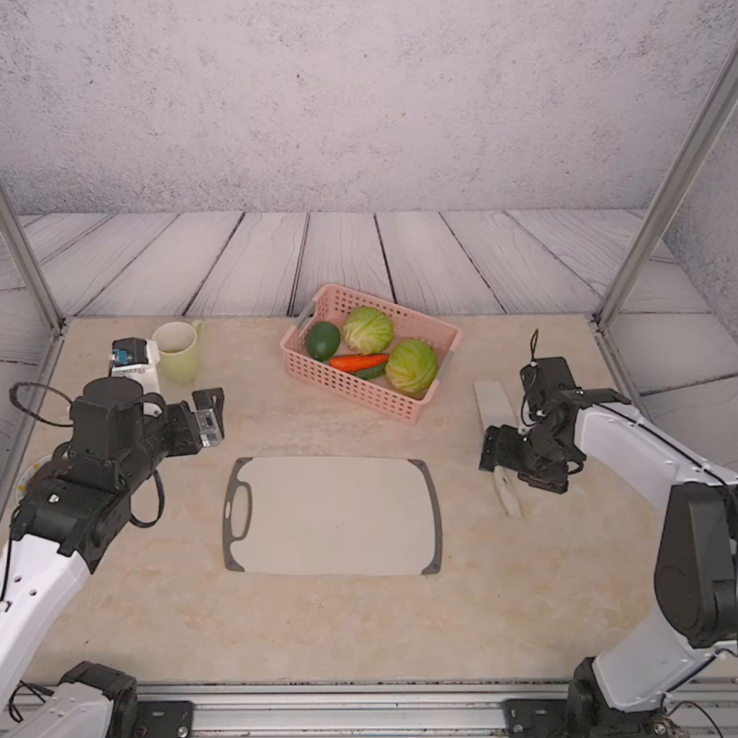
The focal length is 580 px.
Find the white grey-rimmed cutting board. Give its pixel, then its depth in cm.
(346, 515), 95.2 cm
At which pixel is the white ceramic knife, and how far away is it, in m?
(495, 410), 1.082 m
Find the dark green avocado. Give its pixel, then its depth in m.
(321, 342), 1.149 m
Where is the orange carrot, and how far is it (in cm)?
(345, 364), 112.8 cm
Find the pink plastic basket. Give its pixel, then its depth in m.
(329, 304), 1.216 m
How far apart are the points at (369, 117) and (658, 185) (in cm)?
53.8
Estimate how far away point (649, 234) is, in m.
1.087
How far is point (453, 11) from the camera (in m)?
0.833
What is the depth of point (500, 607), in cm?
85.3
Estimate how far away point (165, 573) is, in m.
0.890
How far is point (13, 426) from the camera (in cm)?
111.6
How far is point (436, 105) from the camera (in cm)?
93.2
